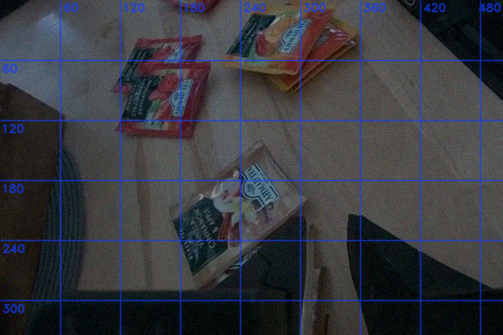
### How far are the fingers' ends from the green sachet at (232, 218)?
80 mm

